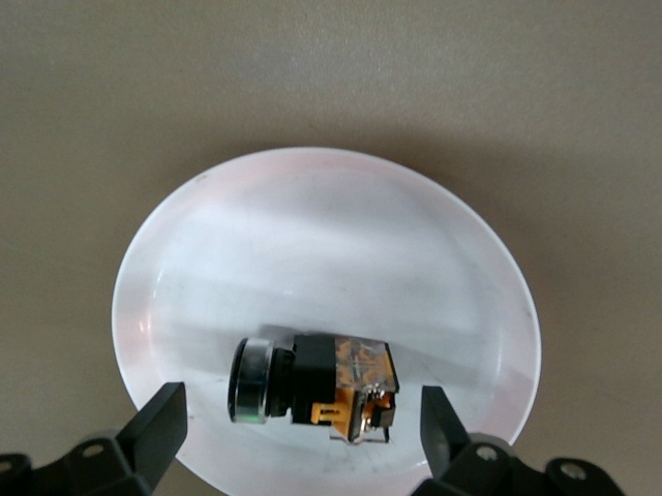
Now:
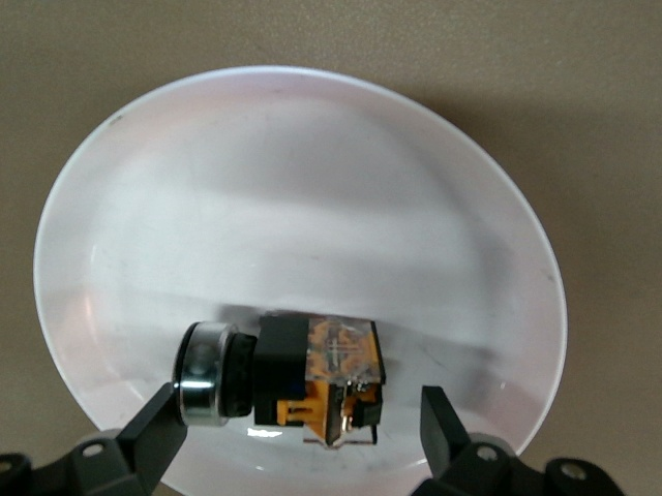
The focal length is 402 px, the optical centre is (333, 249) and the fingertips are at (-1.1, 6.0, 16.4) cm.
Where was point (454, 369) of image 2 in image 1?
[451, 385]
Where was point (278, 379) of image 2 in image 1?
[314, 385]
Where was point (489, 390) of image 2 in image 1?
[479, 403]
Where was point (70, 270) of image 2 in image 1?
[139, 290]
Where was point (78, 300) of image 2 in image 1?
[142, 314]
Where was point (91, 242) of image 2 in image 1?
[159, 268]
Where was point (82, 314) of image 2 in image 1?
[143, 326]
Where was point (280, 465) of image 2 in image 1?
[297, 465]
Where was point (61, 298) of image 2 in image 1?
[130, 312]
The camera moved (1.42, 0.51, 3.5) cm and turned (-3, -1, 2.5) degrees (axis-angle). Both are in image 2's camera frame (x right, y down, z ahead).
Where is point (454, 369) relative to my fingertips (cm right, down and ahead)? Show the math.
Same point in image 1: (451, 385)
Lens distortion: small
With the camera's turn undone = (451, 385) rotated by (3, 1, -2.5) degrees = (462, 357)
Shift in y = 357 - 369 = -12 px
Pixels from centre = 357 - 249 = 108 px
Depth = (focal length * move down - pixels from centre * move ahead) / shift = (402 * 0.51 - 108 * 3.5) / (-12) = (205.02 - 378) / (-12) = -172.98 / (-12) = 14.4 cm
Right of the camera = (x - centre x) * depth / focal length = (454 - 333) * 14.4 / 402 = 4.3 cm
Down from the camera = (y - centre y) * depth / focal length = (369 - 249) * 14.4 / 402 = 4.3 cm
Offset = (right, down, depth) - fingertips = (4.3, 4.3, 14.4) - (-1.1, 6.0, 16.4) = (5.4, -1.7, -2.0) cm
Is that point where the fingertips would close? no
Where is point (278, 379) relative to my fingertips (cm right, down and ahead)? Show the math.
Same point in image 1: (314, 385)
Lens distortion: small
With the camera's turn undone = (314, 385) rotated by (3, 1, -2.5) degrees = (327, 362)
Shift in x = 327 - 278 = 49 px
Pixels from centre = 327 - 333 = -6 px
Depth = (focal length * move right - pixels from centre * move ahead) / shift = (402 * 1.42 - (-6) * 3.5) / 49 = (570.84 - (-21)) / 49 = 591.84 / 49 = 12.1 cm
Right of the camera = (x - centre x) * depth / focal length = (278 - 333) * 12.1 / 402 = -1.7 cm
Down from the camera = (y - centre y) * depth / focal length = (379 - 249) * 12.1 / 402 = 3.9 cm
Offset = (right, down, depth) - fingertips = (-1.7, 3.9, 12.1) - (-1.1, 6.0, 16.4) = (-0.6, -2.1, -4.3) cm
Is that point where the fingertips would close? no
